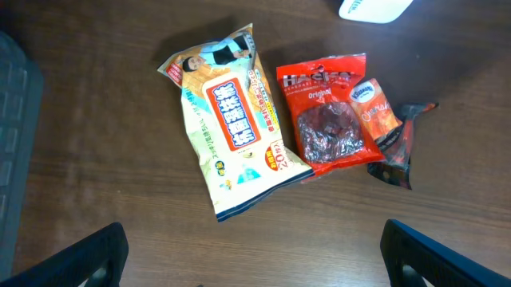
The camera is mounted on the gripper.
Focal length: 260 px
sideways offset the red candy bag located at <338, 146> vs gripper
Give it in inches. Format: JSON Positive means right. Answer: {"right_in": 4.1}
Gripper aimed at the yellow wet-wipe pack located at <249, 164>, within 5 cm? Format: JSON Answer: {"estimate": false}
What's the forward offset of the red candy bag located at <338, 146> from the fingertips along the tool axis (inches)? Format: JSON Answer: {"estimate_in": 8.7}
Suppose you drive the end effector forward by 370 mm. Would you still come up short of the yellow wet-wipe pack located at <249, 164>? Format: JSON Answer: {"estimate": false}
